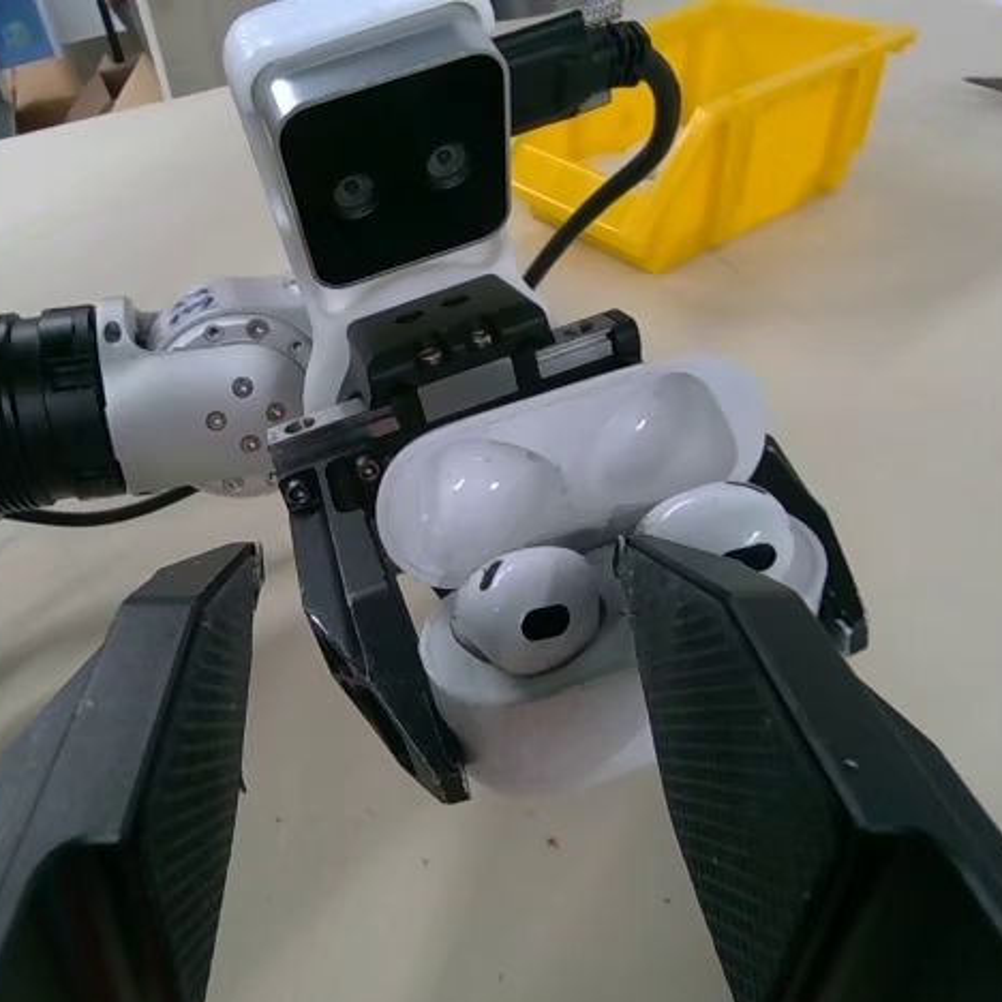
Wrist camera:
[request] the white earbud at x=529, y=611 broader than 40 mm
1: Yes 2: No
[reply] 2: No
